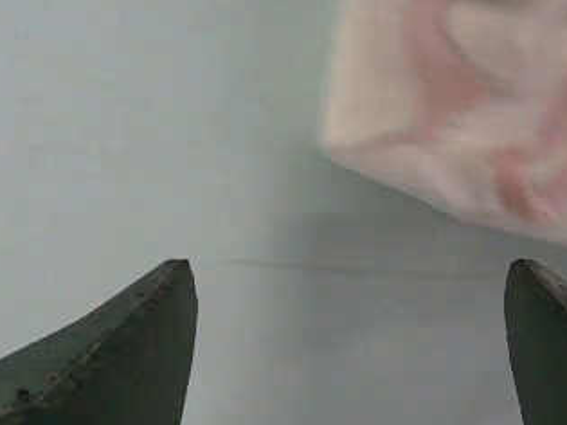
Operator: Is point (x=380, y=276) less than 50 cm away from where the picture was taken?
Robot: yes
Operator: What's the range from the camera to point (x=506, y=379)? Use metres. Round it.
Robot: roughly 0.23 m
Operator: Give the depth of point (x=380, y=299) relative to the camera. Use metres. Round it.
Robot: roughly 0.21 m
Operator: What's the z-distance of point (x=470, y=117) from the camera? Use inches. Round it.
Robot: roughly 8 in
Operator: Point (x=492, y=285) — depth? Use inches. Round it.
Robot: roughly 9 in
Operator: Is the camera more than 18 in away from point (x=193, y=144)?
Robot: no
